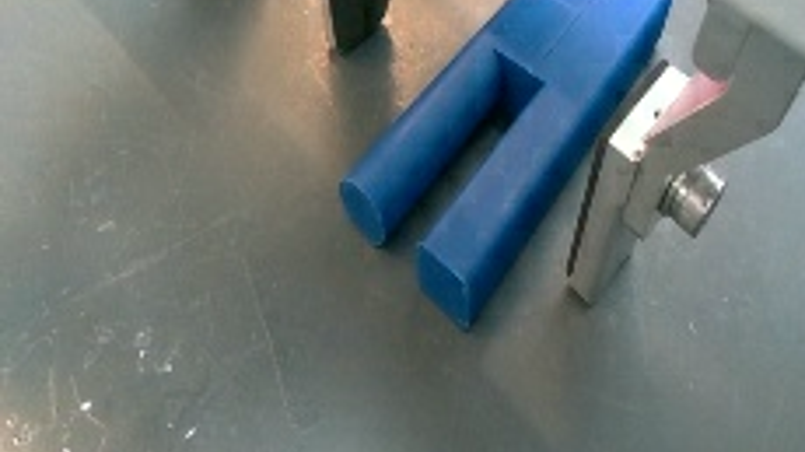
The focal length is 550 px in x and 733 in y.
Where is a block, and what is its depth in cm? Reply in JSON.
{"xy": [575, 40], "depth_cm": 14.8}
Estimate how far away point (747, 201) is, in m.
0.143
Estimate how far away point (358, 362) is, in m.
0.121
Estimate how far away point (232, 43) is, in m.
0.169
